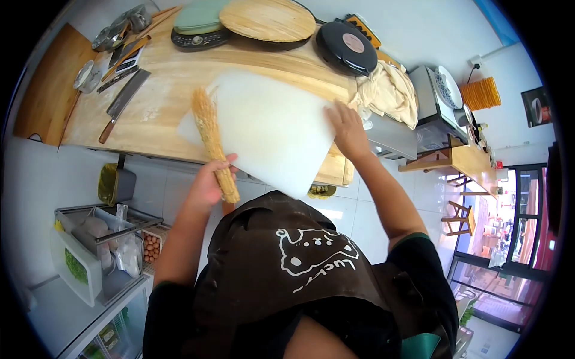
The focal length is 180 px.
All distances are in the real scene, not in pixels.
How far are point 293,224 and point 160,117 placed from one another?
21.71 inches

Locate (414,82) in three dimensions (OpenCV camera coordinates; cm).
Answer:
(78.0, -61.3, 72.2)

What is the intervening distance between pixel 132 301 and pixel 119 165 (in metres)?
1.083

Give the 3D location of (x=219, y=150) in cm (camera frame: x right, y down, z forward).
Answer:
(-14.1, -8.8, 40.9)

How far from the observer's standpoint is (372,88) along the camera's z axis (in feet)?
1.967

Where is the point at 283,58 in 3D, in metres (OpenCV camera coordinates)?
(0.016, -0.496, 0.579)

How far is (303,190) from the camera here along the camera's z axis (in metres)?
0.439

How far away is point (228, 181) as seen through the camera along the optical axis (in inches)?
16.46

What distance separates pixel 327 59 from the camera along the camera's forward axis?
0.573 metres

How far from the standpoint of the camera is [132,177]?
46.85 inches

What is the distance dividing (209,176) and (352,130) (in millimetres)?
347

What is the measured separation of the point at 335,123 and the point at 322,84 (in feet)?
0.914

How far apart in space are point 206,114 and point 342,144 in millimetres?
335

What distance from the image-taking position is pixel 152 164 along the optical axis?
1.214 metres

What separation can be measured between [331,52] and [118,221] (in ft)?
4.720

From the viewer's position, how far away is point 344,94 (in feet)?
1.964

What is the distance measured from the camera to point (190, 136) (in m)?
0.506

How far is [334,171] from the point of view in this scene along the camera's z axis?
1.942ft
